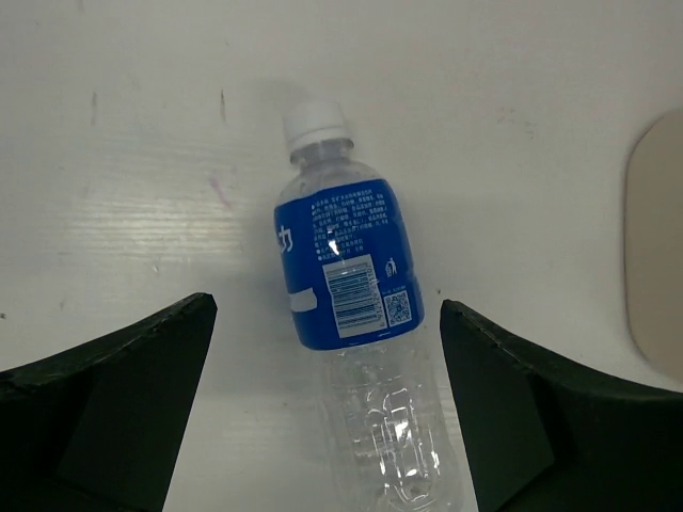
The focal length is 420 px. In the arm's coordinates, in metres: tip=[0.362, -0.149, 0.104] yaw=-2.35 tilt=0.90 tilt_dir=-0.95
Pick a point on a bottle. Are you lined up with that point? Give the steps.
Bottle: at (343, 239)
Going straight down, the gripper lands at: (312, 298)
Offset right in the image: about 0.012 m
Offset up in the image: about 0.026 m
Image right, in the arm's axes = (cos(yaw), sin(yaw)) = (cos(-2.35), sin(-2.35)) = (-0.703, -0.711)
Image up, in the arm's axes = (-sin(yaw), cos(yaw)) = (0.711, -0.703)
Move = offset right * image right + offset up * image up = 0.012 * (-0.703, -0.711) + 0.026 * (0.711, -0.703) = (0.010, -0.027) m
Target = tip + move = (0.362, -0.149) + (0.010, -0.027) = (0.372, -0.176) m
Distance to move = sqrt(0.010^2 + (-0.027)^2) = 0.029 m
Lined up (within 0.02 m)? 0.029 >= 0.02, so no
